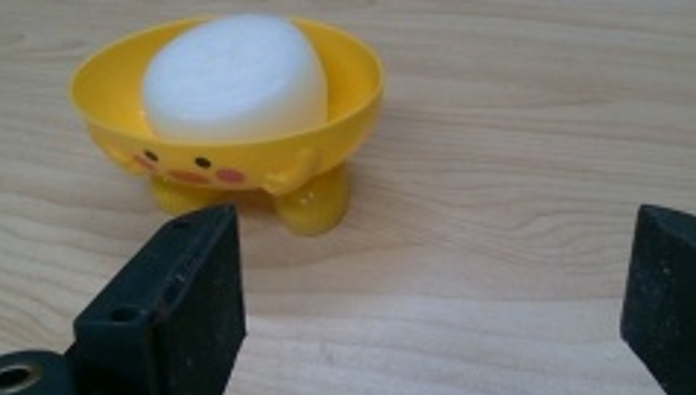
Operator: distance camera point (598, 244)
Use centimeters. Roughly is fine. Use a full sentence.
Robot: Point (598, 244) has a depth from the camera of 22 cm.
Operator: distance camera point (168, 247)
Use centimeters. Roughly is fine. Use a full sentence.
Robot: Point (168, 247) has a depth from the camera of 9 cm.
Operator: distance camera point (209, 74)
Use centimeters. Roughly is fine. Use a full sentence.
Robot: Point (209, 74) has a depth from the camera of 23 cm.
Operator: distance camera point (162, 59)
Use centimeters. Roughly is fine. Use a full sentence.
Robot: Point (162, 59) has a depth from the camera of 24 cm.
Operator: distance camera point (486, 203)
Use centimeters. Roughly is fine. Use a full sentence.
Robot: Point (486, 203) has a depth from the camera of 25 cm.
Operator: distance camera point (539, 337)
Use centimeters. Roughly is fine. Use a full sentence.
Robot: Point (539, 337) has a depth from the camera of 20 cm.
